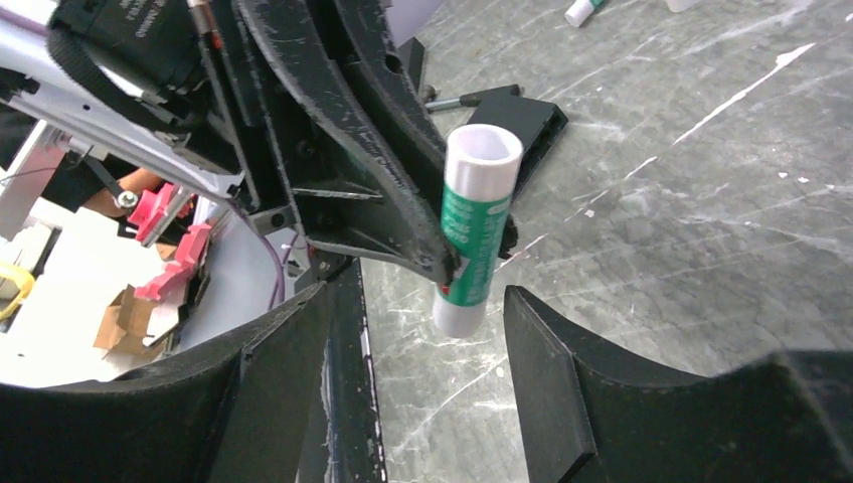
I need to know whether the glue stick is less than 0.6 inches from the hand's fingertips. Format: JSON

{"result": false}

